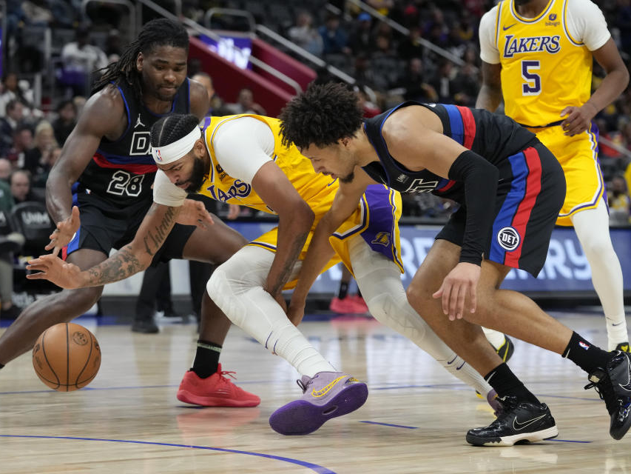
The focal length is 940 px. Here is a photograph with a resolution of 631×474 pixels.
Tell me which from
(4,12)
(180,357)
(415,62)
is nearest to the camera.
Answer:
(180,357)

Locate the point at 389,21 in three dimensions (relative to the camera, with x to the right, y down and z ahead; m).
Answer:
(1.47, -4.28, 18.73)

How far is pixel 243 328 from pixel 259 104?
12.7 m

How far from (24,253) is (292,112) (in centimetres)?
713

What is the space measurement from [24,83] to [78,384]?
10.1 metres

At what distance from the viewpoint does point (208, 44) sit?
16952 mm

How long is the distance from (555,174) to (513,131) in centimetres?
24

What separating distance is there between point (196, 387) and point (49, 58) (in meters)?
10.6

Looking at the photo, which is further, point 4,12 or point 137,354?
point 4,12

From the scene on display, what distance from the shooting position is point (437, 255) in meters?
3.81

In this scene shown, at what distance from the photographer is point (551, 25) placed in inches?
204

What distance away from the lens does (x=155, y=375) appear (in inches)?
229

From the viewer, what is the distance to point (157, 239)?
14.9 ft

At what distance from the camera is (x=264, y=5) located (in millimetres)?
18562

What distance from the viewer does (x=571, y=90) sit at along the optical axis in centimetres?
519

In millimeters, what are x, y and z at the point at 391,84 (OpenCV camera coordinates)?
(1370, -2734, 16922)

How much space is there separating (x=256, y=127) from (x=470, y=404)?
175 centimetres

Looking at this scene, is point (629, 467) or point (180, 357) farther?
point (180, 357)

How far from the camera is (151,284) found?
339 inches

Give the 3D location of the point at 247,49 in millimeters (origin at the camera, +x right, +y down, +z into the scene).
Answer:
(-1281, -3515, 17703)

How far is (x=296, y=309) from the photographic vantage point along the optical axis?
4215 mm

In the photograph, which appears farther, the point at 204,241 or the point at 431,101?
the point at 431,101

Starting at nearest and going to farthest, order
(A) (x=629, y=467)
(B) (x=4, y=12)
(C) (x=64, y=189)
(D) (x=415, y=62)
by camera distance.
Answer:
(A) (x=629, y=467)
(C) (x=64, y=189)
(B) (x=4, y=12)
(D) (x=415, y=62)
